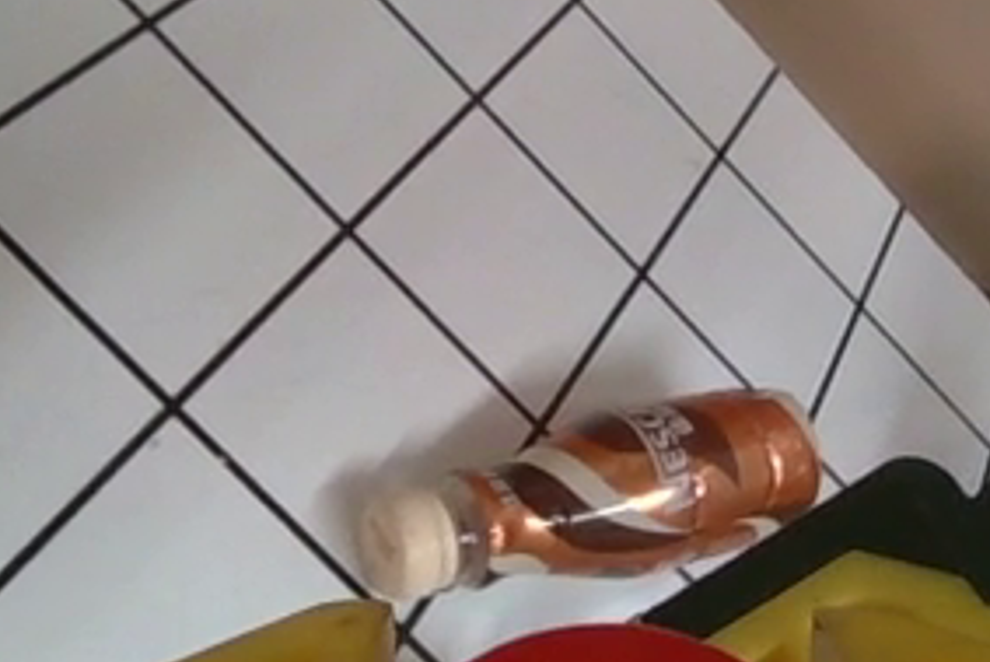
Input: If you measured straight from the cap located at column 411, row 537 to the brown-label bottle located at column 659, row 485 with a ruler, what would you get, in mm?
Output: 88 millimeters
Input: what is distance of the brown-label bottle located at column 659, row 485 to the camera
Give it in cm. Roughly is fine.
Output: 45 centimeters
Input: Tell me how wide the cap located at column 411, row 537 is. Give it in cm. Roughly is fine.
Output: 3 centimeters
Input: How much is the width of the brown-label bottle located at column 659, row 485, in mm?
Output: 46 millimeters
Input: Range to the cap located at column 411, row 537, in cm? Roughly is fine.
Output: 41 centimeters
